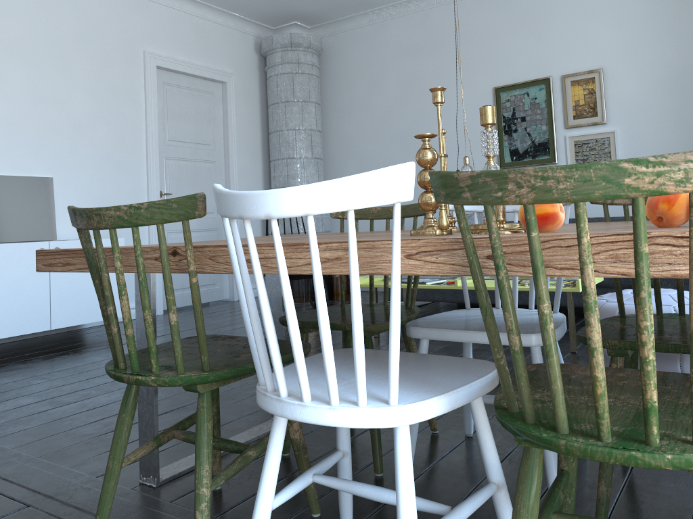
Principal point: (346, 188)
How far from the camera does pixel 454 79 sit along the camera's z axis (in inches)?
241

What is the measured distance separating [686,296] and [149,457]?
2.21m

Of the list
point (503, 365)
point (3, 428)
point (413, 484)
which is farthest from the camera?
point (3, 428)

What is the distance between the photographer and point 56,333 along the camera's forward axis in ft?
15.4

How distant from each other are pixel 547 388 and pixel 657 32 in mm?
4920

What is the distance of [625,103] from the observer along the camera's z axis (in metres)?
5.19

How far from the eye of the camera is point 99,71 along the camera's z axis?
5198mm

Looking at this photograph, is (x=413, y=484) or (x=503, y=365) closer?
(x=503, y=365)

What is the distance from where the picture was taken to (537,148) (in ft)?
18.4

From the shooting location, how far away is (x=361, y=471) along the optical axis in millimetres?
1803

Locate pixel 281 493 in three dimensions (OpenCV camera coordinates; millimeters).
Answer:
(-132, 620, 1209)

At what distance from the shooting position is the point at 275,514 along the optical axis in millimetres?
1557

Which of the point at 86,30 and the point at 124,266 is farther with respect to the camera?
the point at 86,30

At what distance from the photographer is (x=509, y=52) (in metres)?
5.79

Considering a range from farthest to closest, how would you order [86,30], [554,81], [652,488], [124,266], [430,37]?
[430,37] → [554,81] → [86,30] → [652,488] → [124,266]

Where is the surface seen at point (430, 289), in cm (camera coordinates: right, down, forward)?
(69, 84, 493)

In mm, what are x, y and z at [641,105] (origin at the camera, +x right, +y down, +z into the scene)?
(2534, -719, 5125)

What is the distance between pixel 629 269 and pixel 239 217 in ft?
2.04

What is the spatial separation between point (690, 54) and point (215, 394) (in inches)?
192

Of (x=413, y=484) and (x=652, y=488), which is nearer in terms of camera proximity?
(x=413, y=484)

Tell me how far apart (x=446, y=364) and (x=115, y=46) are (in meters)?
4.97

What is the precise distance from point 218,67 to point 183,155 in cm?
109

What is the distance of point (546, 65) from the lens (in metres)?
5.59
